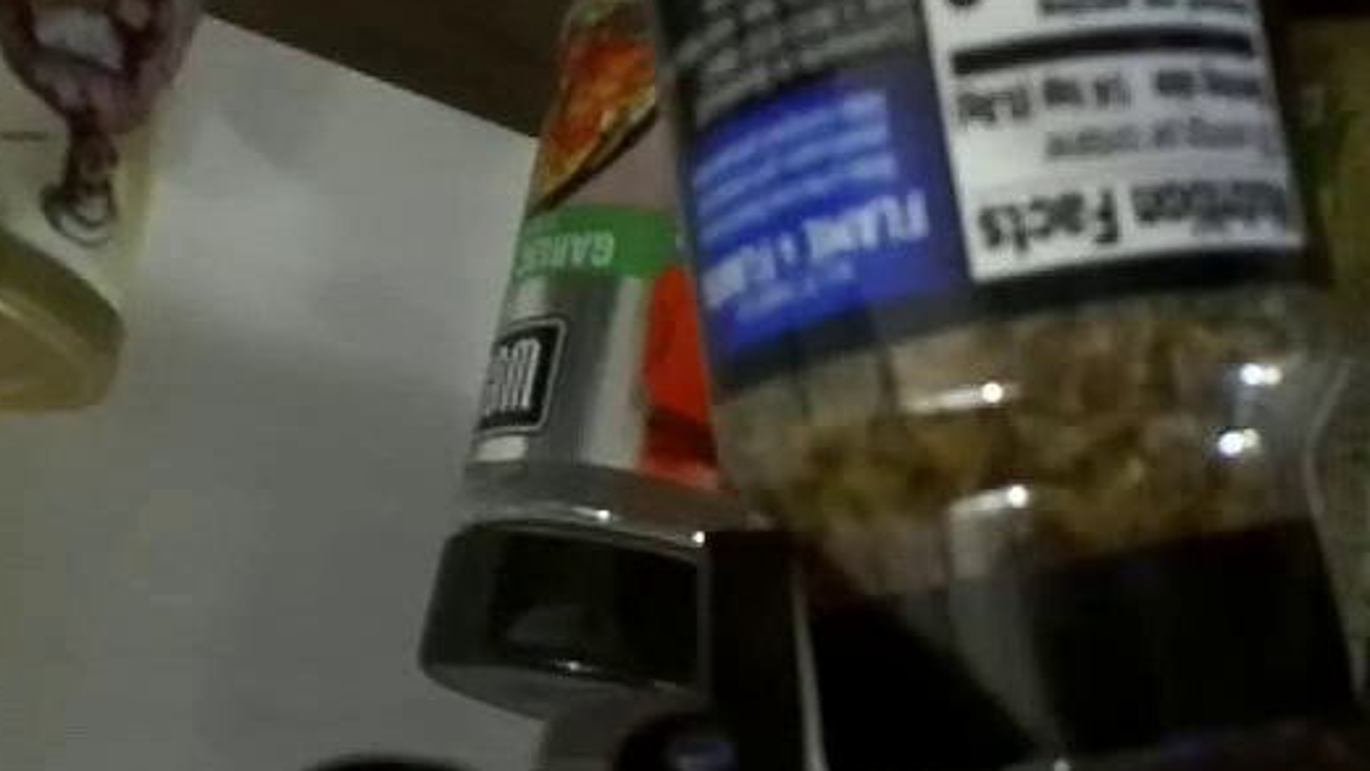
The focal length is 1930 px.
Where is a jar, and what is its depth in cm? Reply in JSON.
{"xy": [1003, 222], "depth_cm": 13.6}
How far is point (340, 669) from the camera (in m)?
0.46
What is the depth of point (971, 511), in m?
0.14
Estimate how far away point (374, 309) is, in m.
0.47
